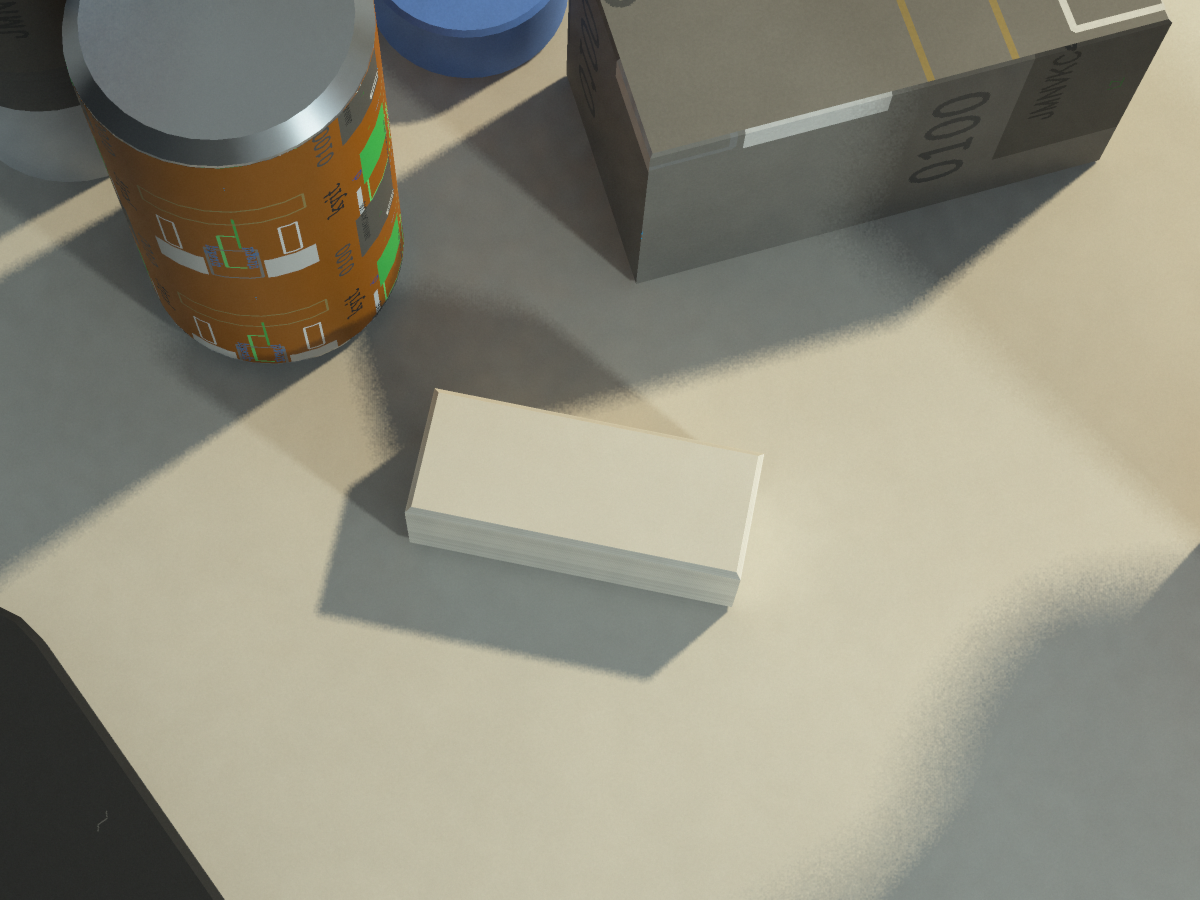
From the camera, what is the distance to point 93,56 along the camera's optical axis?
47.2 centimetres

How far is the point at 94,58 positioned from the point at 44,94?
0.084m

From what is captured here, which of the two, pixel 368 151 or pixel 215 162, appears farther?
pixel 368 151

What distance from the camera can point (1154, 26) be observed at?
1.759 ft

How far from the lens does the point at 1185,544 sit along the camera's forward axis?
573 mm

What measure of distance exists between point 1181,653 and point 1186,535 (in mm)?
31

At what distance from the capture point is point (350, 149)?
49.3cm

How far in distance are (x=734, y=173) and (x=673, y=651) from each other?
0.118 meters

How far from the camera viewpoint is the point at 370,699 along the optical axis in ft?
1.816

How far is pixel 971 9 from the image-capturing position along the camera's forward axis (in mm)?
535

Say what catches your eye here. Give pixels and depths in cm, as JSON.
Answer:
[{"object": "can", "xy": [247, 162], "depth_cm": 46.9}]

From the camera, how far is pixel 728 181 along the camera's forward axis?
546 millimetres

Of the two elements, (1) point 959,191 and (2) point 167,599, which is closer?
(2) point 167,599

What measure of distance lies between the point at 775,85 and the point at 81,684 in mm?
221

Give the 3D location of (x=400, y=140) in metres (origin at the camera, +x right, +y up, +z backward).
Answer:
(-0.053, 0.082, -0.603)

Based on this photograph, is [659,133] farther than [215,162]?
Yes

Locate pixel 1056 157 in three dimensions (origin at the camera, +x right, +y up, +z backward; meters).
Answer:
(0.120, 0.077, -0.595)

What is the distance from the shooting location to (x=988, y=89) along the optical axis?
0.541 metres
